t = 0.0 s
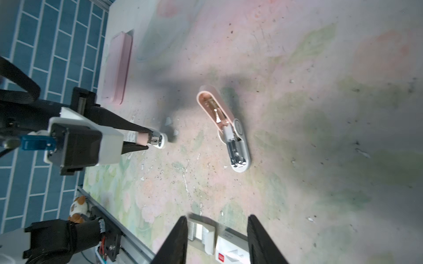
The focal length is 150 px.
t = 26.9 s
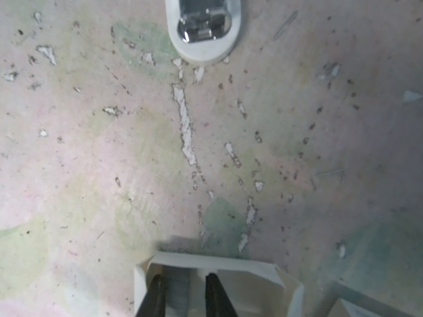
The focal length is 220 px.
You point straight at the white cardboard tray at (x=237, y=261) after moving 2.5 cm right and 0.6 cm up.
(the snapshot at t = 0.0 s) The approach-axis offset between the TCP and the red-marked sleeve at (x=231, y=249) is 4.6 cm.
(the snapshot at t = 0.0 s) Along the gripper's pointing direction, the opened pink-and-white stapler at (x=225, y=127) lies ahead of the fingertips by 12.7 cm.
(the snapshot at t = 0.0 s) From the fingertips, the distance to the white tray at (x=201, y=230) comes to 16.0 cm.
